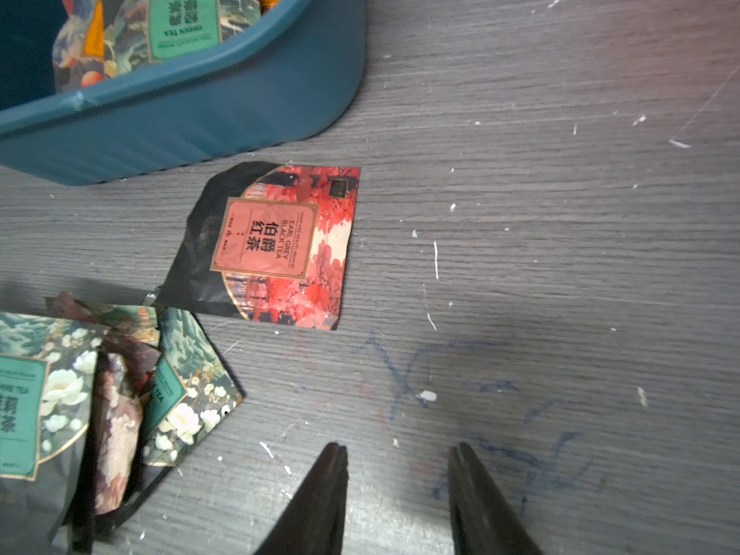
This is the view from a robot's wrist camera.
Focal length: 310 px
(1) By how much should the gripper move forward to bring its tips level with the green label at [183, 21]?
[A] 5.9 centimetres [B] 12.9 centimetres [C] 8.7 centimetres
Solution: B
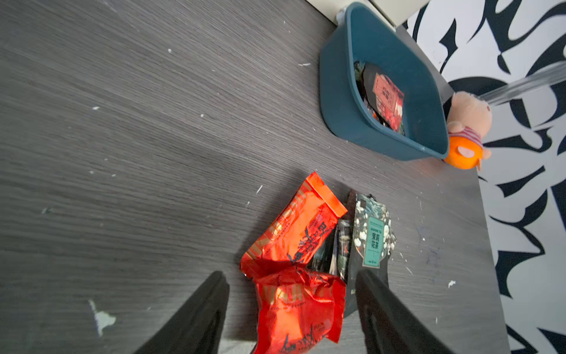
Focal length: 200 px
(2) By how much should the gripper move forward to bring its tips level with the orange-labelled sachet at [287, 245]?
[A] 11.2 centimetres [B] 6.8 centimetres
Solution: B
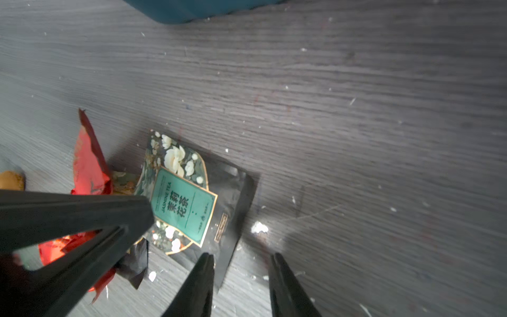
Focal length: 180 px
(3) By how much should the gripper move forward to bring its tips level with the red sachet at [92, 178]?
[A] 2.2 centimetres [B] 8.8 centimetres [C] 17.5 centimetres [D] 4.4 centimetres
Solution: D
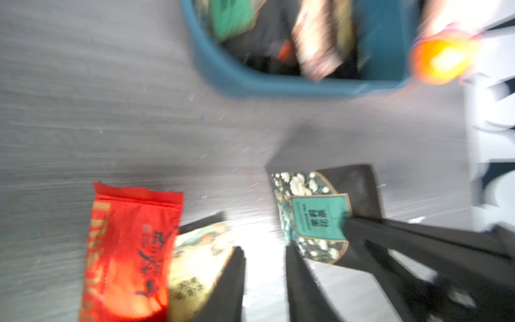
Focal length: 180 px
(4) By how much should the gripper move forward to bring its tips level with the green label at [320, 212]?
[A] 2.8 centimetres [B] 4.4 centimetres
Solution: B
